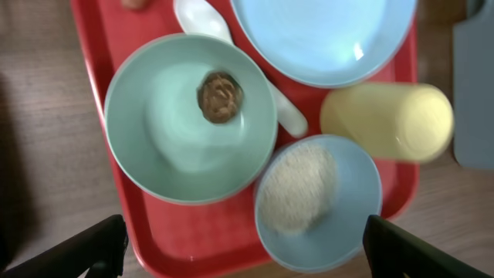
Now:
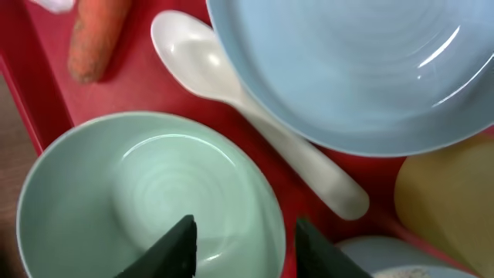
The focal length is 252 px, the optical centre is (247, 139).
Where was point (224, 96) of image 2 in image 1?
[225, 36]
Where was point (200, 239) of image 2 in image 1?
[197, 134]
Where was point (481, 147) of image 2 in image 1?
[364, 85]
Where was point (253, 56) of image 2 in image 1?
[245, 15]
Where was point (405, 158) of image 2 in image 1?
[327, 98]
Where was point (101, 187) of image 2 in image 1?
[134, 82]
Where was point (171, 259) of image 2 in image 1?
on the gripper
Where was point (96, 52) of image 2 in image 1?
out of view
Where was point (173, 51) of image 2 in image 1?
out of view
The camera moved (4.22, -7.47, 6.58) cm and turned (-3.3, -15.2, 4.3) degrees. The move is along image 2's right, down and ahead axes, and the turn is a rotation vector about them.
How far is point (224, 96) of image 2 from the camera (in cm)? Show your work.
In image 1: (225, 36)
Lens distortion: small
With the camera's turn undone = (225, 36) rotated by (3.3, 15.2, -4.3) degrees = (284, 17)
Shift in y = 17 - 96 = -79 px
Pixels from centre = 17 - 139 = -122 px
Depth = (focal length * move down - pixels from centre * move ahead) / shift = (252 * (-7.47) - (-122) * 6.58) / (-79) = (-1882.44 - (-802.76)) / (-79) = -1079.68 / (-79) = 13.7 cm
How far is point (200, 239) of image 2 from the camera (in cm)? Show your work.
In image 1: (197, 134)
Lens distortion: small
With the camera's turn undone = (197, 134) rotated by (3.3, 15.2, -4.3) degrees = (264, 121)
Shift in y = 121 - 239 = -118 px
Pixels from centre = 121 - 139 = -18 px
Depth = (focal length * move down - pixels from centre * move ahead) / shift = (252 * (-7.47) - (-18) * 6.58) / (-118) = (-1882.44 - (-118.44)) / (-118) = -1764 / (-118) = 14.9 cm
